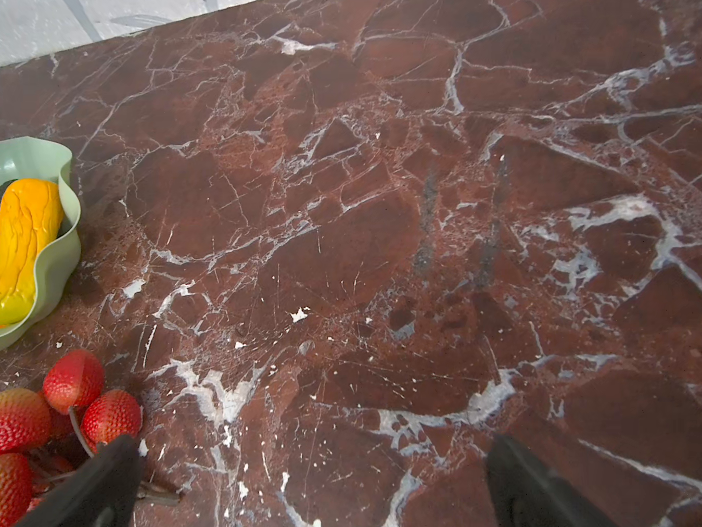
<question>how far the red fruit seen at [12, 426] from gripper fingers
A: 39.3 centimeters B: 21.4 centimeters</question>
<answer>B: 21.4 centimeters</answer>
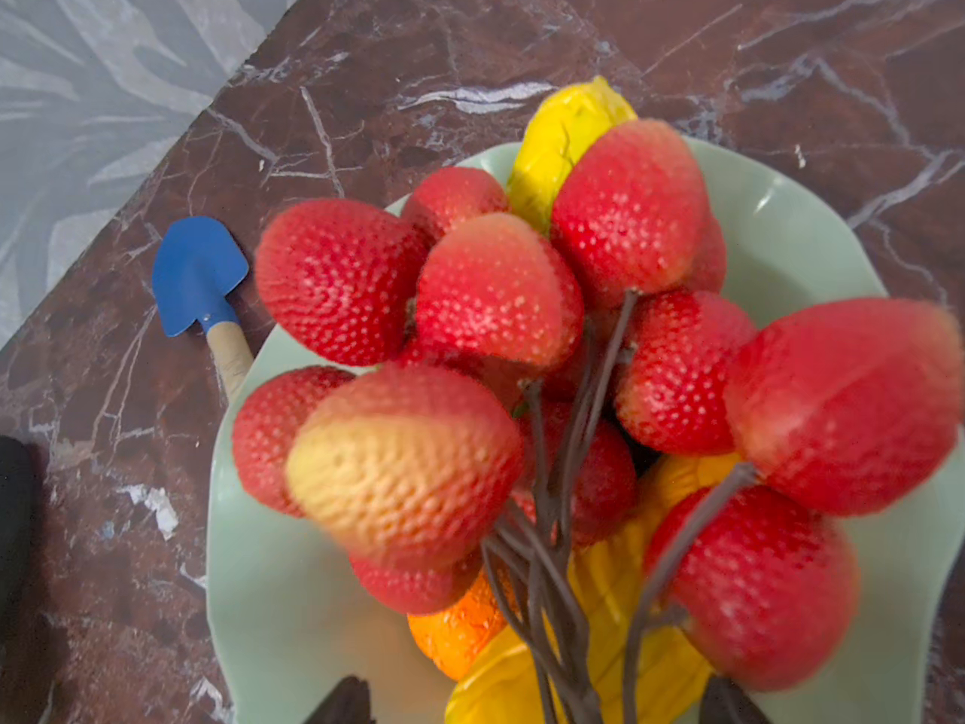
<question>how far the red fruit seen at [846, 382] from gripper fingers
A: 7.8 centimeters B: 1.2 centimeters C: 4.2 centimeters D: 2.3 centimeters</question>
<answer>A: 7.8 centimeters</answer>
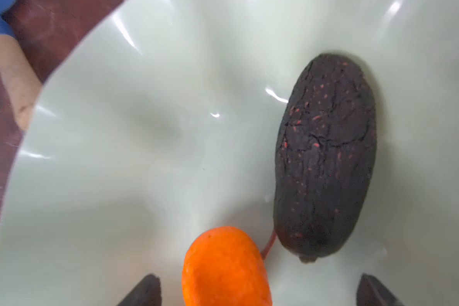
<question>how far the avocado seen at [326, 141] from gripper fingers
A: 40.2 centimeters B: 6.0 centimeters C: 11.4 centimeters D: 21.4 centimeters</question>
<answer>B: 6.0 centimeters</answer>
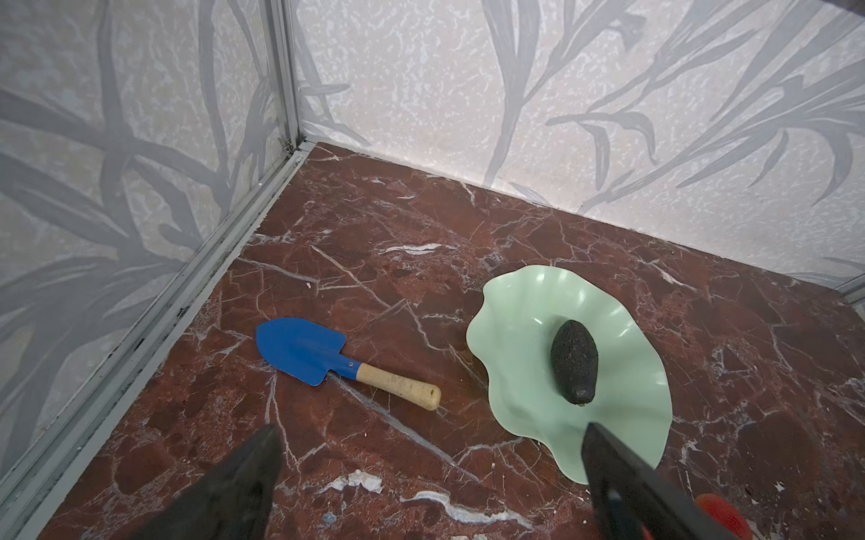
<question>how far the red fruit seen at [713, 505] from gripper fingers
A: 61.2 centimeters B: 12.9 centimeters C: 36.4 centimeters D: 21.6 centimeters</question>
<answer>C: 36.4 centimeters</answer>
